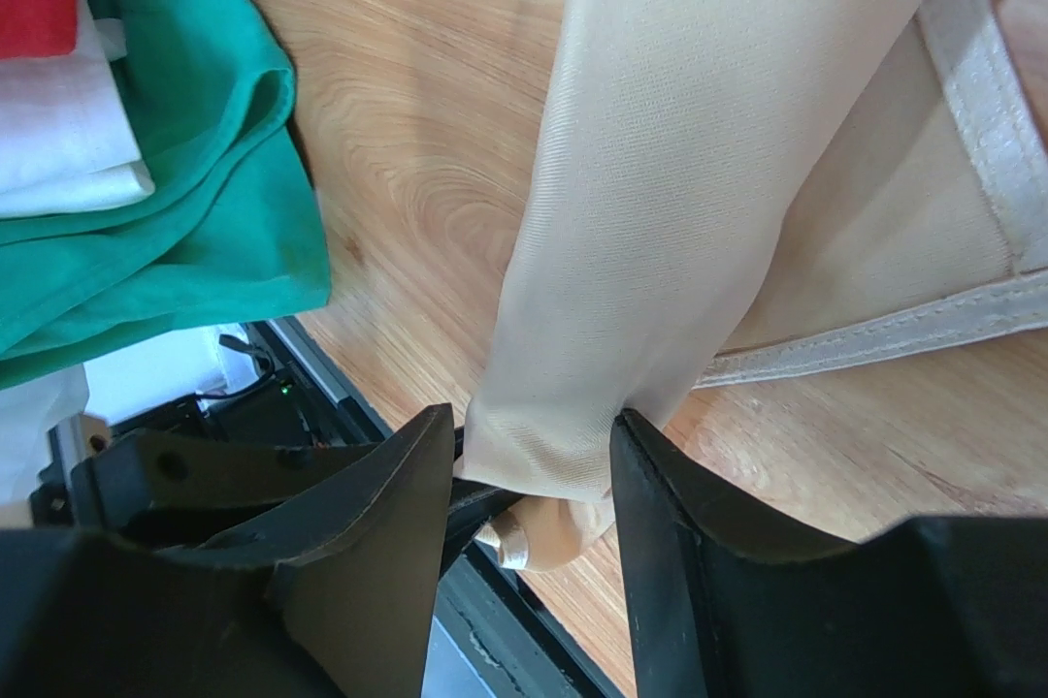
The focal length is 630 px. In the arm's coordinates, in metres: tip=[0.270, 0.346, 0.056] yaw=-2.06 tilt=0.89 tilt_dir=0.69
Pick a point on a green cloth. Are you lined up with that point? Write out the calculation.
Green cloth: pixel (49, 289)
Going straight down, the gripper lands at: (529, 418)
Error right in the picture ≈ -0.226 m
Error up in the picture ≈ -0.025 m, after correcting for the viewing angle (in raw pixels, the point is above the landing spot)
Picture right, in the arm's axes = (cos(yaw), sin(yaw)) = (cos(-2.06), sin(-2.06)) = (-0.470, -0.883)
Picture up, in the arm's axes = (-sin(yaw), cos(yaw)) = (0.883, -0.470)
Move = error right · picture right + error up · picture up = -0.226 · (-0.470, -0.883) + (-0.025) · (0.883, -0.470) = (0.084, 0.211) m
Goal = tip + move = (0.270, 0.346) + (0.084, 0.211) = (0.354, 0.557) m
Distance to move = √(0.084² + 0.211²) = 0.227 m
Lined up (within 0.02 m)? 0.227 ≥ 0.02, so no
